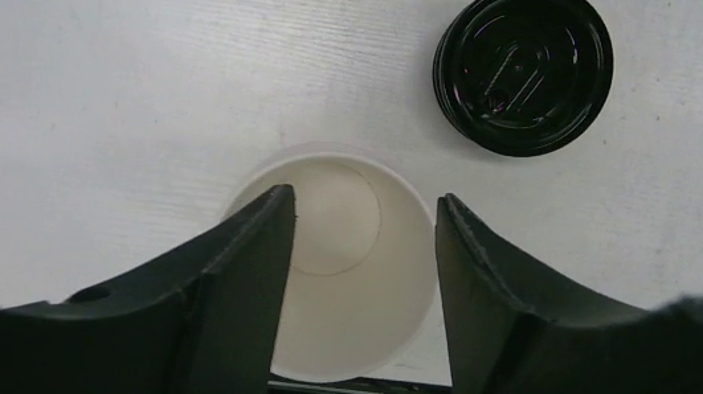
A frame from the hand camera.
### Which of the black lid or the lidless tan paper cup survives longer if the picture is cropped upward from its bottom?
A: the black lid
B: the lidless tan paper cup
A: the black lid

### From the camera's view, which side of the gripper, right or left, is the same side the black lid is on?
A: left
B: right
B: right

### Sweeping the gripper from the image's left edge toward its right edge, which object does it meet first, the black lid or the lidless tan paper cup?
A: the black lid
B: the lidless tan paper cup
B: the lidless tan paper cup

